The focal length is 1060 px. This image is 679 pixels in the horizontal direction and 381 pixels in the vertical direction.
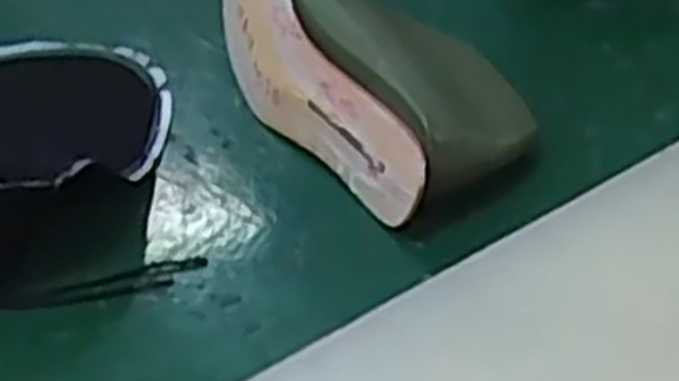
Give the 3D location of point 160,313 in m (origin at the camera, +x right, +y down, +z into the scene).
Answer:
(-0.093, 0.064, 0.571)

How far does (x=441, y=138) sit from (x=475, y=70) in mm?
67

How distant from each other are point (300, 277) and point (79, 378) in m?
0.121

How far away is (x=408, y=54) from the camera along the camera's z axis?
1.985 ft

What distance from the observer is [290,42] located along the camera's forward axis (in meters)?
0.632

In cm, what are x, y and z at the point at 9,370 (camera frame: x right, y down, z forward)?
(-16.5, 9.0, 55.9)

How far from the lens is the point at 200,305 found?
572 mm

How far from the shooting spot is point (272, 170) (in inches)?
24.89

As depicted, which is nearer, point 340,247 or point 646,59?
point 340,247

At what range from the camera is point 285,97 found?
636 millimetres

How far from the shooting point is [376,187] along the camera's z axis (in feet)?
1.916

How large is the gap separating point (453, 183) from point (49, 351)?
8.90 inches

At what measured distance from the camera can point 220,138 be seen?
0.657 meters

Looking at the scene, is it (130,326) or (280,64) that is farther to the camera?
(280,64)

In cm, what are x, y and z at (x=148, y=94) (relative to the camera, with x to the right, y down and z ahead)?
(-12.1, -6.2, 69.3)

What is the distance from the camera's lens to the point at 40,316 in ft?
1.914

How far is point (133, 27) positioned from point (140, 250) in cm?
20.6

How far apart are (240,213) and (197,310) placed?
6.5 centimetres

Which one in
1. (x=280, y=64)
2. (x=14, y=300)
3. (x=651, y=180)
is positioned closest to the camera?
(x=651, y=180)

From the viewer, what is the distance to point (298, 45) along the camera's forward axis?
0.627 m

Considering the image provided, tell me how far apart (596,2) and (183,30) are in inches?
11.04

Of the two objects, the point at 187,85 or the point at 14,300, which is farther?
the point at 187,85

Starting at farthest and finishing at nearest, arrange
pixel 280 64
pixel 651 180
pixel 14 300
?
pixel 280 64
pixel 14 300
pixel 651 180
